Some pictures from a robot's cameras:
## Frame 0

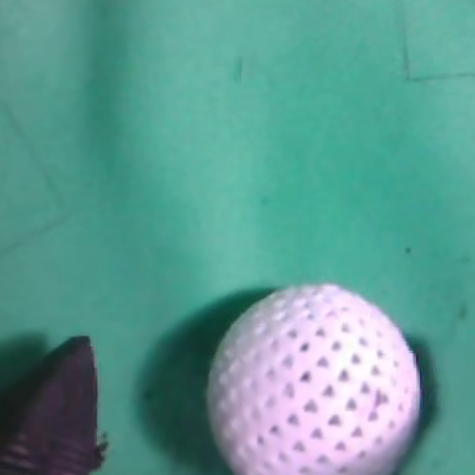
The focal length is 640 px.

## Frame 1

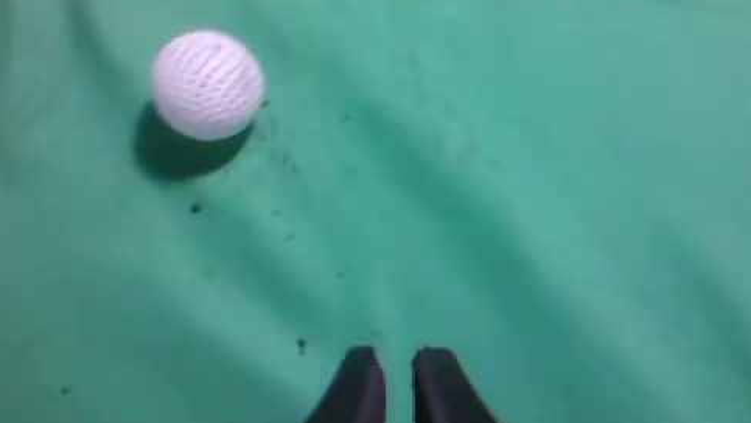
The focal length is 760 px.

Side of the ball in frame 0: right.
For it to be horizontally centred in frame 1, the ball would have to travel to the right.
